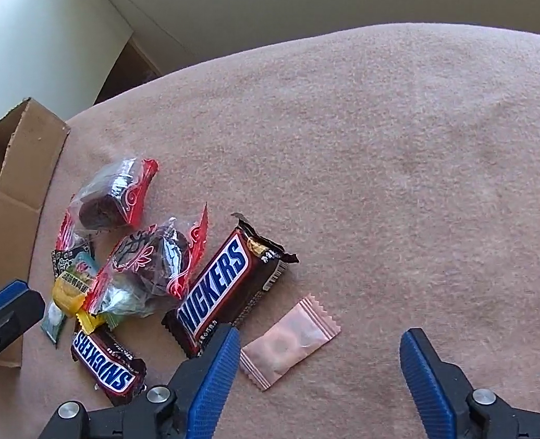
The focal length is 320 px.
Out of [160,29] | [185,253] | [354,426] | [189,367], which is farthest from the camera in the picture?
[160,29]

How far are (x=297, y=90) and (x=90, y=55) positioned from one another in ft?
1.910

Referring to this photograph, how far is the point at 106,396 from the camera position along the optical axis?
146 millimetres

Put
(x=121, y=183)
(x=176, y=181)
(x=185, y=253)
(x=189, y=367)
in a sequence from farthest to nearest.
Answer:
(x=176, y=181) > (x=121, y=183) > (x=185, y=253) > (x=189, y=367)

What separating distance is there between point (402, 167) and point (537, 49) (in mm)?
146

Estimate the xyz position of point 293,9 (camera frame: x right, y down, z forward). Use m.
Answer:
(0.031, -0.427, 0.548)

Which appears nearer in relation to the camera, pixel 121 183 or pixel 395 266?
pixel 395 266

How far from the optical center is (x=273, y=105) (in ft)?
0.624

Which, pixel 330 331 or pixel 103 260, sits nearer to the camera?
pixel 330 331

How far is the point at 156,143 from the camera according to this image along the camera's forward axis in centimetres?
21.8

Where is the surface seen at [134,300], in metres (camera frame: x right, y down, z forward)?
(-0.070, 0.039, 0.150)

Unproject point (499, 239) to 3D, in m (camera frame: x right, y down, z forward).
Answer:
(0.102, 0.007, 0.117)

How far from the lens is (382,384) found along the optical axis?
0.115 metres

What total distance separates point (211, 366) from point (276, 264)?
6.2 cm

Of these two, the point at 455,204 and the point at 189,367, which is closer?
the point at 189,367

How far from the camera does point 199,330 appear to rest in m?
0.137

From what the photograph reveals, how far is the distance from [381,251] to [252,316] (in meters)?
0.068

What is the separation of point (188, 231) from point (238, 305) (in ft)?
0.141

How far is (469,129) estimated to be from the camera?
0.456 ft

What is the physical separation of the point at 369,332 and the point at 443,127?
0.362ft

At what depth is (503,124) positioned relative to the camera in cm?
13.3

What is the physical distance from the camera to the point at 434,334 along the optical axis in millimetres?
114

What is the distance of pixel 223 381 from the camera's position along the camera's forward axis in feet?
0.310
